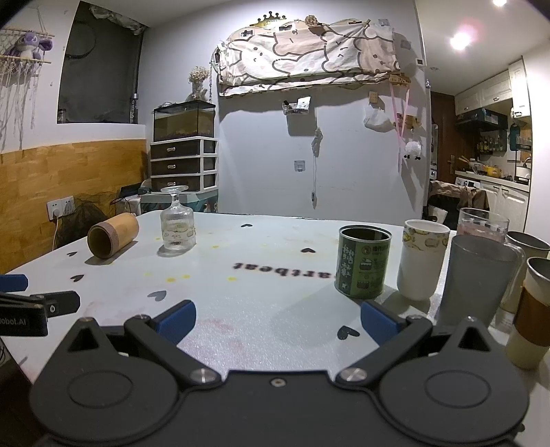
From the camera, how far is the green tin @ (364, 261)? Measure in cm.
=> About 30.3 cm.
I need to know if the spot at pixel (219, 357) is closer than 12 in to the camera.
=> Yes.
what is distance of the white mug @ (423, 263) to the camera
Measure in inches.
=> About 10.9 in.
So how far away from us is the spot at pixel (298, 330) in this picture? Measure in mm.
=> About 260 mm.
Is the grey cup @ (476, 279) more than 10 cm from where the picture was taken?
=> Yes.
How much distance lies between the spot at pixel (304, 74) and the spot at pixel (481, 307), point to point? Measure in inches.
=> About 48.4 in.
